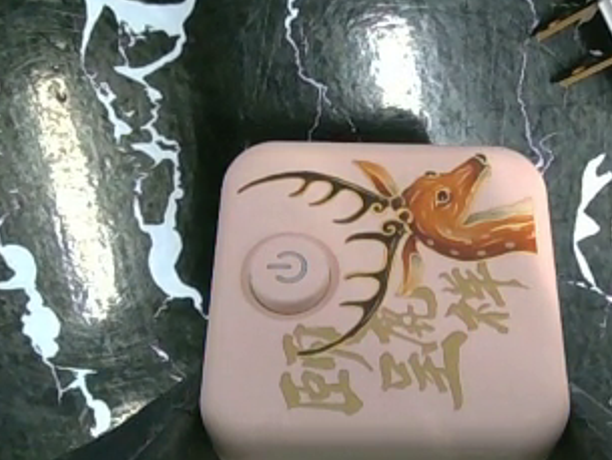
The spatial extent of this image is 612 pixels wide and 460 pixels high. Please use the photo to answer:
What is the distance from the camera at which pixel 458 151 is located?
0.14 metres

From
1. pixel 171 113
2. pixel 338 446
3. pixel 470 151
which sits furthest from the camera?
pixel 171 113

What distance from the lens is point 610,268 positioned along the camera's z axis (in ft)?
0.65

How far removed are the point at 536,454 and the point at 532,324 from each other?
21 millimetres

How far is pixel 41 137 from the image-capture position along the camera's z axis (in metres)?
0.18

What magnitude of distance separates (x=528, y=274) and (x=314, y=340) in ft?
0.12

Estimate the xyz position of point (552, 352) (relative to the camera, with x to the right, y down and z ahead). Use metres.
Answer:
(0.040, 0.020, 0.123)

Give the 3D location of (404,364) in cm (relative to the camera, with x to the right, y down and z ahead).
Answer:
(1.6, 2.1, 12.2)

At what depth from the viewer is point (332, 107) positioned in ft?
0.61

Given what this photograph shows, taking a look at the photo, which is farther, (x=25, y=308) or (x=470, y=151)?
(x=25, y=308)

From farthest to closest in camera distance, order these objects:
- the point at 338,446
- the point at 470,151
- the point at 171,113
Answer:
the point at 171,113 → the point at 470,151 → the point at 338,446

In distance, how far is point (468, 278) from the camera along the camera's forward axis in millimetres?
128

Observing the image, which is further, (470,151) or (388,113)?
(388,113)

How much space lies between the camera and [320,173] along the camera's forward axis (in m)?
0.14

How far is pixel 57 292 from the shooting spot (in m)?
0.19

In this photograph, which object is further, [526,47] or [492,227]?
[526,47]

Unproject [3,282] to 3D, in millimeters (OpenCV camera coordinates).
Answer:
(-70, 13, 190)

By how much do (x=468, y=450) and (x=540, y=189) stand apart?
1.93 inches

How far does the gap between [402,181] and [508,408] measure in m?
0.04

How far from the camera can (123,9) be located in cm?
17.9

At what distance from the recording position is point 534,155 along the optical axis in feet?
0.63

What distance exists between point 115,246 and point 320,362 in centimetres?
8.4

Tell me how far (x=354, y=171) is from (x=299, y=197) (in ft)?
0.04
